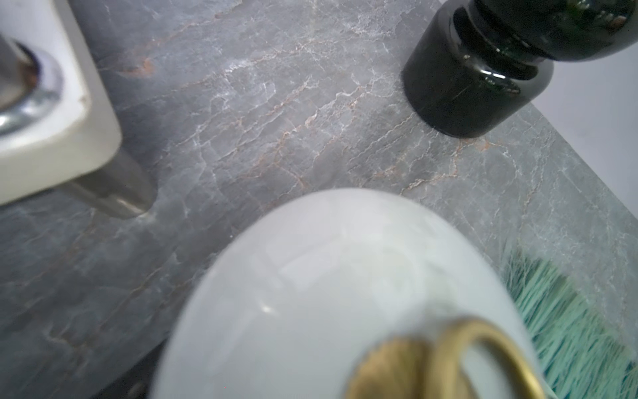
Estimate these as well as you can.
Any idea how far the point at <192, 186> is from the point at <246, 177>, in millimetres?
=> 29 millimetres
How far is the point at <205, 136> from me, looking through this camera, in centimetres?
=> 13.4 centimetres
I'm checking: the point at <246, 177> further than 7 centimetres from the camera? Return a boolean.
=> True
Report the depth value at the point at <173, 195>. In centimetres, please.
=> 11.8 centimetres
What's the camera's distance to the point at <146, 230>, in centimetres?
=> 11.0 centimetres
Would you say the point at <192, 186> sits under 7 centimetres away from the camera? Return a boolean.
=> False
